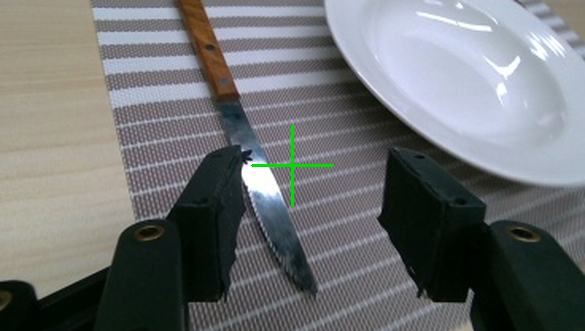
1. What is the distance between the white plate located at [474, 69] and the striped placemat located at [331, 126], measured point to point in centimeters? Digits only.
14.1
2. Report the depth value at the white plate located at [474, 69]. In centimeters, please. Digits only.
26.4
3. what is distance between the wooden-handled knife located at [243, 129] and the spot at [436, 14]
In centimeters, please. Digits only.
19.9
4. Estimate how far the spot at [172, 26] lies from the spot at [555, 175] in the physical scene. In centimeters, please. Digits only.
23.5
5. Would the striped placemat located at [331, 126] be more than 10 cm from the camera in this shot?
yes
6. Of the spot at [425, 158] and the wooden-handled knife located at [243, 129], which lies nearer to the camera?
spot at [425, 158]
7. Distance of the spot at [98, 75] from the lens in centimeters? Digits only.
18.0
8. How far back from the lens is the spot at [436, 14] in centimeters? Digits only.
27.7
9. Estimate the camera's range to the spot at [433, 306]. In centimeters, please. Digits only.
16.3
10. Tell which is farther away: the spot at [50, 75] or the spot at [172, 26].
spot at [172, 26]
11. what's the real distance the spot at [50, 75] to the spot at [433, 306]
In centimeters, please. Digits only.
22.0
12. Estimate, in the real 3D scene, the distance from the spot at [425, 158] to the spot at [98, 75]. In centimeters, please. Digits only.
17.0
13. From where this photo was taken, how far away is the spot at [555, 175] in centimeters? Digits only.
18.1
